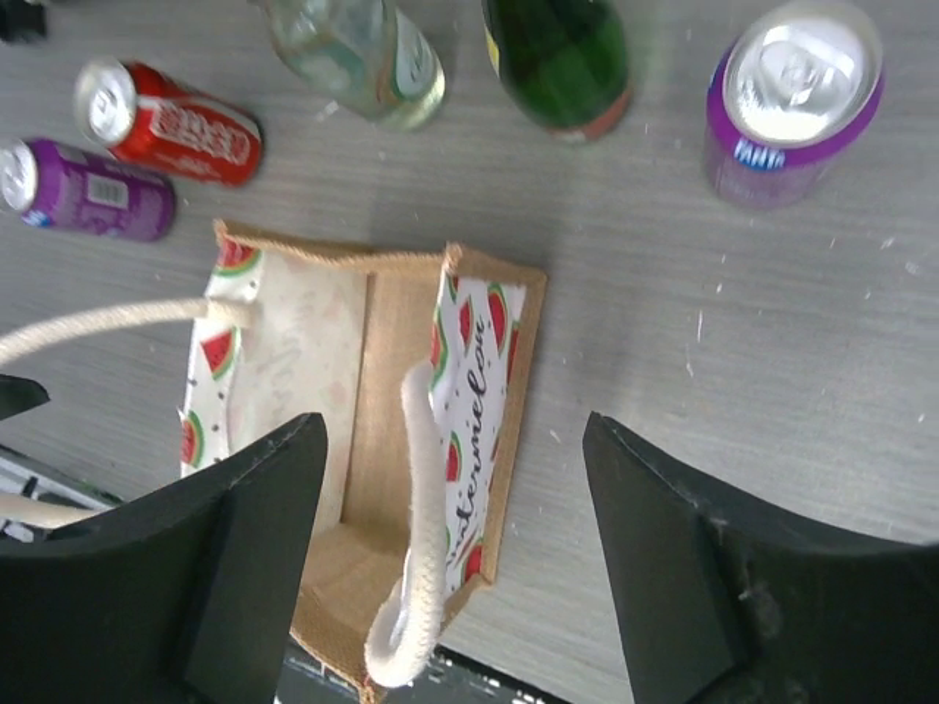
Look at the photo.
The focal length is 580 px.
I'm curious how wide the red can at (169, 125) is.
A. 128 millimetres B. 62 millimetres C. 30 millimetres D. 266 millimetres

B.

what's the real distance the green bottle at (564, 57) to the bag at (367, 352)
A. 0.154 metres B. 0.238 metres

B.

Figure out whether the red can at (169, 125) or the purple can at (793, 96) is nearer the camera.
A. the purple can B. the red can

A.

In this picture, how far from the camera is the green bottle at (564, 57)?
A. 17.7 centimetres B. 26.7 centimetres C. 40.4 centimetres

B.

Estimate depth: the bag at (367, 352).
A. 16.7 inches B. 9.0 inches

A.

